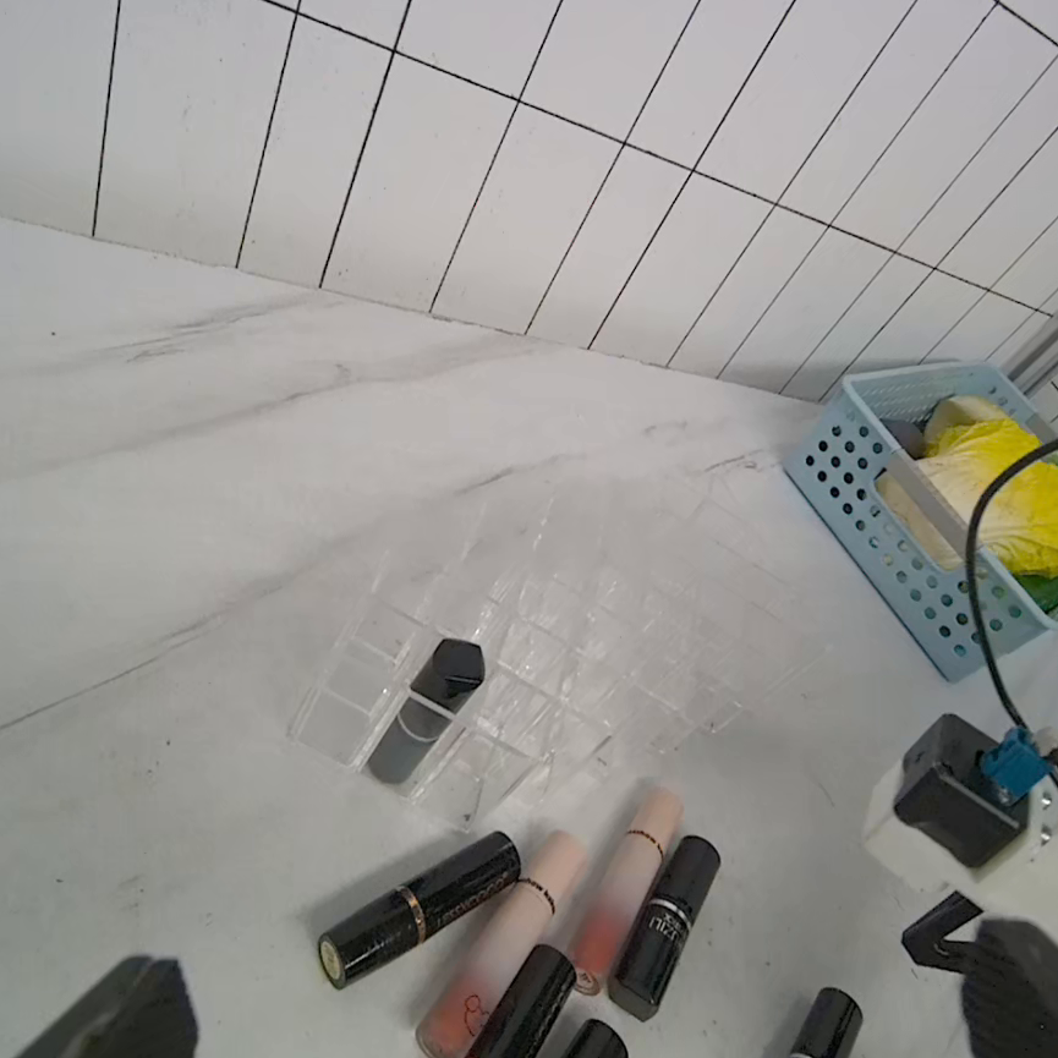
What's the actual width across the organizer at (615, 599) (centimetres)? 14.8 cm
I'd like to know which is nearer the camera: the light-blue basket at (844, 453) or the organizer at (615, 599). Going with the organizer.
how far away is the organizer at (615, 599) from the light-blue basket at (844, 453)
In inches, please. That's roughly 8.9 in.
